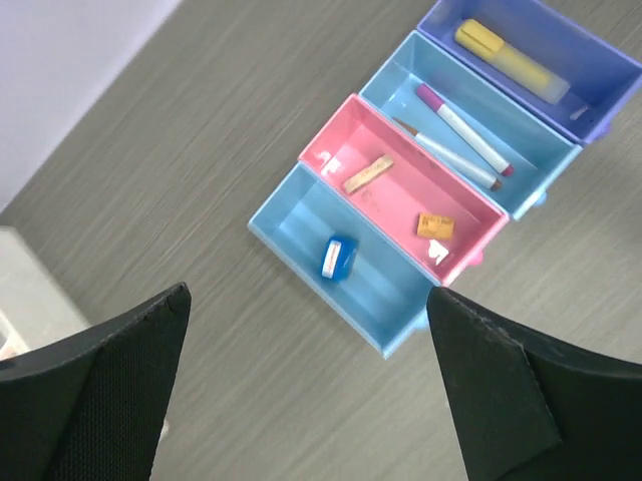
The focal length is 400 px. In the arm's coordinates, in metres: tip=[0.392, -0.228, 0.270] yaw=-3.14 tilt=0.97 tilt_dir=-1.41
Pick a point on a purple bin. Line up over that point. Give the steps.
Purple bin: pixel (603, 75)
Where the gripper would land: (373, 280)
Offset right in the image ≈ 0.196 m
Offset up in the image ≈ 0.170 m
Image right, in the arm's axes = (cos(yaw), sin(yaw)) = (cos(-3.14), sin(-3.14)) = (-1.000, -0.002)
Image up, in the arm's axes = (-sin(yaw), cos(yaw)) = (0.002, -1.000)
Move = offset right · image right + offset up · image up = 0.196 · (-1.000, -0.002) + 0.170 · (0.002, -1.000) = (-0.196, -0.170) m
Goal = tip + move = (0.392, -0.228) + (-0.196, -0.170) = (0.196, -0.398) m
Distance to move = √((-0.196)² + (-0.170)²) = 0.259 m
Already lined up (within 0.02 m)? 0.259 ≥ 0.02, so no
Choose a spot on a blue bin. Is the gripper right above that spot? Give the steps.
Blue bin: pixel (382, 298)
Where the gripper would land: (373, 280)
Offset right in the image ≈ 0.010 m
Offset up in the image ≈ -0.018 m
Image right, in the arm's axes = (cos(yaw), sin(yaw)) = (cos(-3.14), sin(-3.14)) = (-1.000, -0.002)
Image up, in the arm's axes = (-sin(yaw), cos(yaw)) = (0.002, -1.000)
Move = offset right · image right + offset up · image up = 0.010 · (-1.000, -0.002) + (-0.018) · (0.002, -1.000) = (-0.010, 0.018) m
Goal = tip + move = (0.392, -0.228) + (-0.010, 0.018) = (0.382, -0.210) m
Distance to move = √((-0.010)² + 0.018²) = 0.021 m
Lined up (within 0.02 m)? 0.021 ≥ 0.02, so no
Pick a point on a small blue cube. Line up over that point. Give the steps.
Small blue cube: pixel (339, 253)
Where the gripper would land: (373, 280)
Offset right in the image ≈ -0.025 m
Offset up in the image ≈ 0.025 m
Image right, in the arm's axes = (cos(yaw), sin(yaw)) = (cos(-3.14), sin(-3.14)) = (-1.000, -0.002)
Image up, in the arm's axes = (-sin(yaw), cos(yaw)) = (0.002, -1.000)
Move = offset right · image right + offset up · image up = -0.025 · (-1.000, -0.002) + 0.025 · (0.002, -1.000) = (0.025, -0.025) m
Goal = tip + move = (0.392, -0.228) + (0.025, -0.025) = (0.417, -0.253) m
Distance to move = √(0.025² + (-0.025)²) = 0.035 m
Already lined up (within 0.02 m)? 0.035 ≥ 0.02, so no
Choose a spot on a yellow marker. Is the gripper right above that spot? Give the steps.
Yellow marker: pixel (473, 35)
Where the gripper would land: (373, 280)
Offset right in the image ≈ 0.100 m
Offset up in the image ≈ 0.232 m
Image right, in the arm's axes = (cos(yaw), sin(yaw)) = (cos(-3.14), sin(-3.14)) = (-1.000, -0.002)
Image up, in the arm's axes = (-sin(yaw), cos(yaw)) = (0.002, -1.000)
Move = offset right · image right + offset up · image up = 0.100 · (-1.000, -0.002) + 0.232 · (0.002, -1.000) = (-0.100, -0.232) m
Goal = tip + move = (0.392, -0.228) + (-0.100, -0.232) = (0.292, -0.460) m
Distance to move = √((-0.100)² + (-0.232)²) = 0.253 m
Lined up (within 0.02 m)? 0.253 ≥ 0.02, so no
